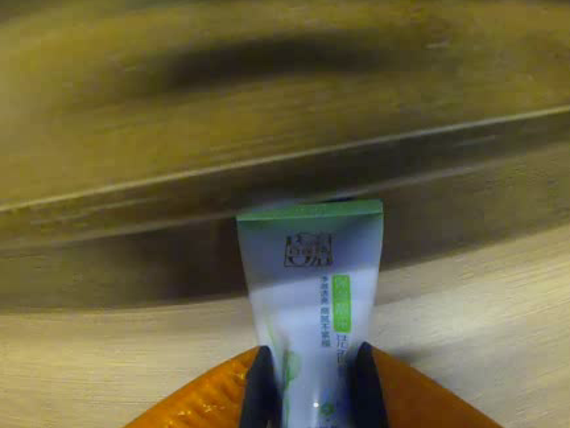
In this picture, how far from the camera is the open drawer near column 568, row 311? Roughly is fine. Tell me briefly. From the lens, the open drawer near column 568, row 311 is about 138 millimetres away.
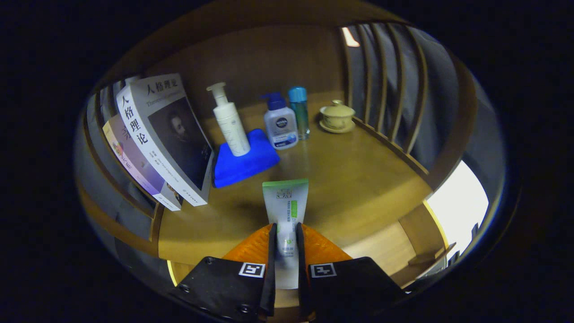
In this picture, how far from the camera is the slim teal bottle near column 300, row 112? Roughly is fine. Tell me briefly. From the lens, the slim teal bottle near column 300, row 112 is about 287 millimetres away.
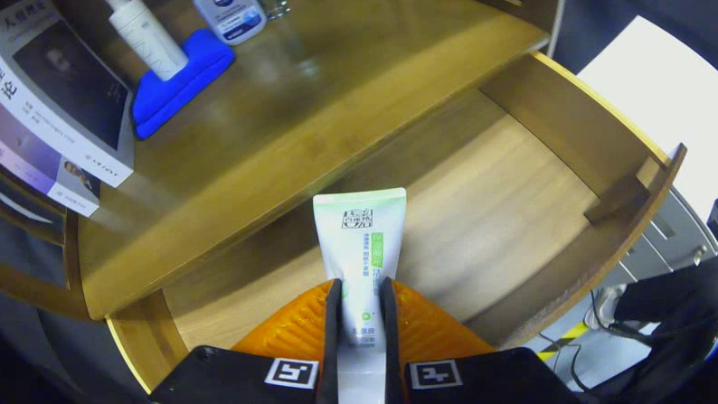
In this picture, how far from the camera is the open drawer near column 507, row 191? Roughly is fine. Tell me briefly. From the lens, the open drawer near column 507, row 191 is about 254 millimetres away.
